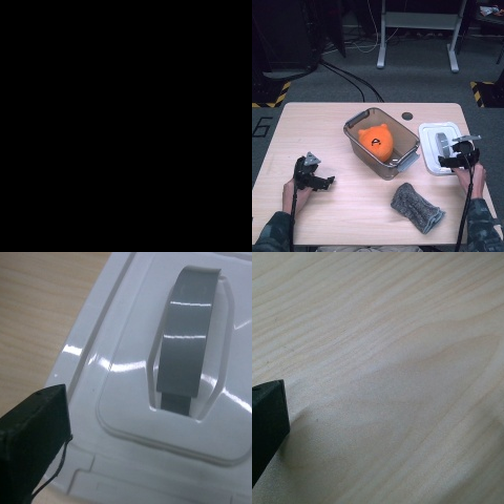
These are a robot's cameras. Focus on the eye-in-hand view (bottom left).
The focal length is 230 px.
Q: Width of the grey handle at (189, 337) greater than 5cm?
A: no
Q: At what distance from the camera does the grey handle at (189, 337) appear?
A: 0.128m
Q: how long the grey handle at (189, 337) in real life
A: 0.093m
